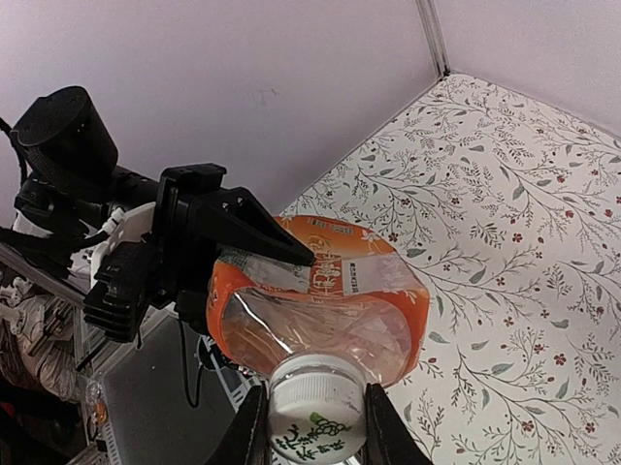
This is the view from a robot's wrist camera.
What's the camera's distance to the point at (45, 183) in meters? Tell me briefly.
I'd estimate 0.185 meters.

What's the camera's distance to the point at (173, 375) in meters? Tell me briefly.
I'd estimate 0.576 meters.

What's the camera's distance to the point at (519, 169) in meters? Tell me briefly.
I'd estimate 0.503 meters.

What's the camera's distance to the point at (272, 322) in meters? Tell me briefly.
I'd estimate 0.128 meters.

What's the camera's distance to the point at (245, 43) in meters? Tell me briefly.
I'd estimate 0.522 meters.

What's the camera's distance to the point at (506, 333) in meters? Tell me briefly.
I'd estimate 0.379 meters.

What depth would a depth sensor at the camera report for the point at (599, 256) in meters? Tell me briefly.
0.361 meters from the camera.

